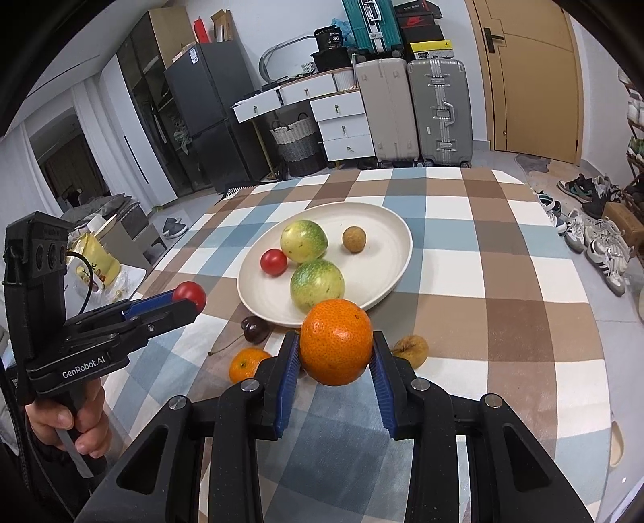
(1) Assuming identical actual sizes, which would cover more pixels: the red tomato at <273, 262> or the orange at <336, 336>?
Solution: the orange
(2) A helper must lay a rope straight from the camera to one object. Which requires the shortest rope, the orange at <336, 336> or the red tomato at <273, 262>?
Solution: the orange
